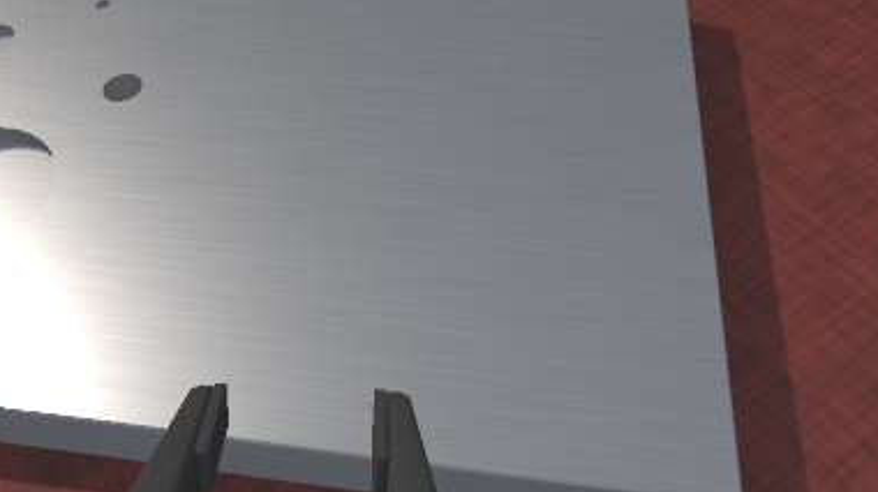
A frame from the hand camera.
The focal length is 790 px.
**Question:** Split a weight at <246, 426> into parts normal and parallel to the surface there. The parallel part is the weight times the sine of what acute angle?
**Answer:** 1°

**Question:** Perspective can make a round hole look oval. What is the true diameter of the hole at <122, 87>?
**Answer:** 11mm

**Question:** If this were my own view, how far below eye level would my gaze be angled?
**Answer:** 54°

